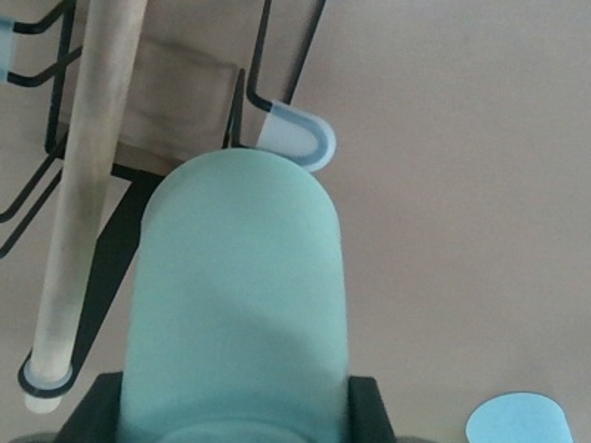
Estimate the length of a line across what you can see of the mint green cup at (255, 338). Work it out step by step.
True size ≈ 5.6 cm
Opposite edges: (127, 338), (346, 338)
Apparent size = 346 - 127 = 219 px
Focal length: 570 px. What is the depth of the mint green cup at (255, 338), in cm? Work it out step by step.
Distance from the camera = focal length · true size / apparent size = 570 · 5.6 / 219 = 14.6 cm
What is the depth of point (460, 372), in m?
0.42
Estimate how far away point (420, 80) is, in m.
0.32
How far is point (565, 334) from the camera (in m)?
0.40
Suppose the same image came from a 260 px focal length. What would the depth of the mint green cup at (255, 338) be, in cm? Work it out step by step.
Distance from the camera = focal length · true size / apparent size = 260 · 5.6 / 219 = 6.6 cm
